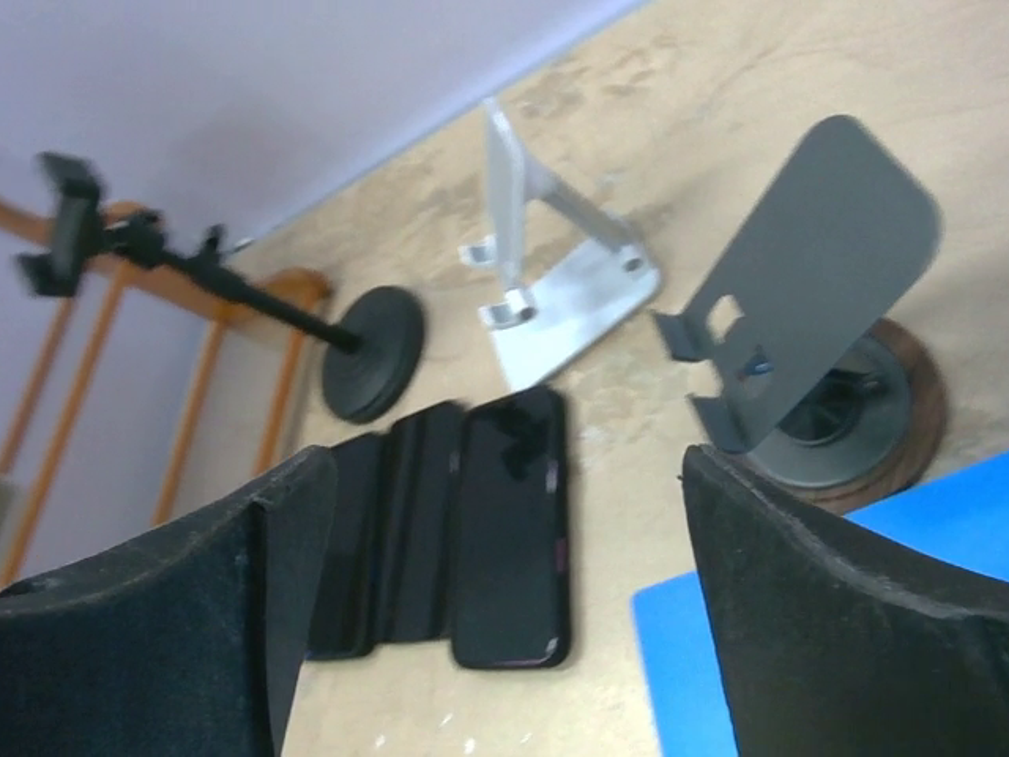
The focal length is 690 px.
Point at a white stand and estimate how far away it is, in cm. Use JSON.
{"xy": [555, 314], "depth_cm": 40.9}
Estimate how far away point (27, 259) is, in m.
0.38
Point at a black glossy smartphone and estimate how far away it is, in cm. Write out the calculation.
Position in the image: (510, 551)
Edge pixels: (510, 396), (510, 667)
Apparent size = 667 - 396 = 271 px
Real size: about 14.8 cm
Depth = focal length * real size / apparent size = 690 * 14.8 / 271 = 37.7 cm
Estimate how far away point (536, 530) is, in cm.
35.8
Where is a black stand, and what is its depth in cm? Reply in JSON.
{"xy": [376, 339], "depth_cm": 50.8}
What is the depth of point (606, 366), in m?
0.38
